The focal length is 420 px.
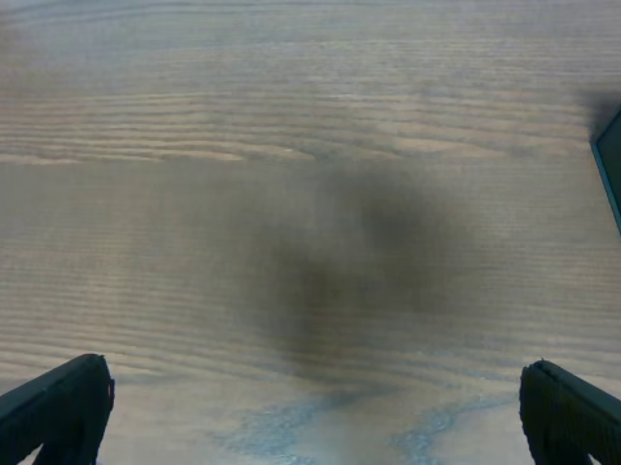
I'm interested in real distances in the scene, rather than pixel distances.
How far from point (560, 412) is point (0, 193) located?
46.1 centimetres

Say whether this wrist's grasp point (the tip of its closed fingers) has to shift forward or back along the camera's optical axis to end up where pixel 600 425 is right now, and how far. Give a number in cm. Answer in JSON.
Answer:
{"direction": "back", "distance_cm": 2.6}

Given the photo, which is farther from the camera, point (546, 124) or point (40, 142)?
point (40, 142)

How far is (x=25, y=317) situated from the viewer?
333 mm

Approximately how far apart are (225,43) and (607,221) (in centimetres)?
38.5

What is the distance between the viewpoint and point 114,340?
316 mm

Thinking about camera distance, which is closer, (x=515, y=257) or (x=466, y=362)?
(x=466, y=362)

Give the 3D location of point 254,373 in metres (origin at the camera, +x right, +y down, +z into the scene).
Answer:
(-0.039, 0.099, 0.294)

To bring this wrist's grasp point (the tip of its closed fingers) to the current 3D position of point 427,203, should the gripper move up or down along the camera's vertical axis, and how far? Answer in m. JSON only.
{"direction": "up", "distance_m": 0.057}

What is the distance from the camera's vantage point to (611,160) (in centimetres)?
31.2

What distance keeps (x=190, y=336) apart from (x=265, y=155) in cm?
16.3

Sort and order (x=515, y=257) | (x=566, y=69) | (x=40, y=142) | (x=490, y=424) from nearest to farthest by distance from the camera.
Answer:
(x=490, y=424), (x=515, y=257), (x=566, y=69), (x=40, y=142)

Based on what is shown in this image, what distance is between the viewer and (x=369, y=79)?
0.392m

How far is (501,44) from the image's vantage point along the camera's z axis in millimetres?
391

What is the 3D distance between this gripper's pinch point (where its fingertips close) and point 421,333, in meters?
0.213

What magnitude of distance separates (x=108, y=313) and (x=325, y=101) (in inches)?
10.14

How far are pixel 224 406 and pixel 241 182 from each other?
0.177 meters

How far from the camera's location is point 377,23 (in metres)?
0.421

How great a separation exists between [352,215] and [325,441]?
0.164 metres

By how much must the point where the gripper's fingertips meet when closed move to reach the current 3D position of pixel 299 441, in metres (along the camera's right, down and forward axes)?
(-0.008, 0.102, 0.177)

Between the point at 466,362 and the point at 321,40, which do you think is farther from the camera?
the point at 321,40

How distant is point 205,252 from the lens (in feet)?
1.107

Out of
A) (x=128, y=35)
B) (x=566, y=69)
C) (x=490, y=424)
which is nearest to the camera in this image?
(x=490, y=424)

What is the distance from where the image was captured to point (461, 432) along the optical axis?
263 millimetres

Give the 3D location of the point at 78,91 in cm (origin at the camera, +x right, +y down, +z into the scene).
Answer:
(-23.9, -14.6, 43.3)

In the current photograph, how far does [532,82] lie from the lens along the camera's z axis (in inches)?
14.49

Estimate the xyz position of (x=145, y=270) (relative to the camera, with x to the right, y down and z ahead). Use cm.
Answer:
(-13.2, 3.1, 33.7)
